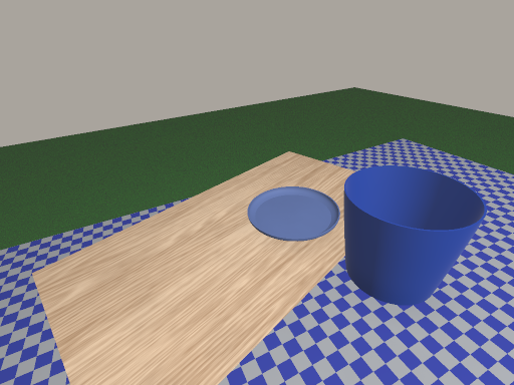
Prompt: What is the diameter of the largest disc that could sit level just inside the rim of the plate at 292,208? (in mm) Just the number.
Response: 164

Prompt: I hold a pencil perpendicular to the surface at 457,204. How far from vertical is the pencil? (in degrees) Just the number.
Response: 84

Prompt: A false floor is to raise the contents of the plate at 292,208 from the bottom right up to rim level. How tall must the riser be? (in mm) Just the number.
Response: 12

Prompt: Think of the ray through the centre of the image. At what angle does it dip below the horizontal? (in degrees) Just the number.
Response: 31

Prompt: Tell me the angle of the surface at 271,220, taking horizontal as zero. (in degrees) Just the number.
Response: 0

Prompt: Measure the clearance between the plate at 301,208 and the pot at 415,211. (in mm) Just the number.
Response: 40

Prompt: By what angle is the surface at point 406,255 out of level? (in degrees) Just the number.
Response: 84

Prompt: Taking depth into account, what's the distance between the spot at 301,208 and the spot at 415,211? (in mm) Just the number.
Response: 194

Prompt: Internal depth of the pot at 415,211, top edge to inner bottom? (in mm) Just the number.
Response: 126

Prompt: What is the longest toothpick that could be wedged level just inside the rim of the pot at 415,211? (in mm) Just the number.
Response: 142

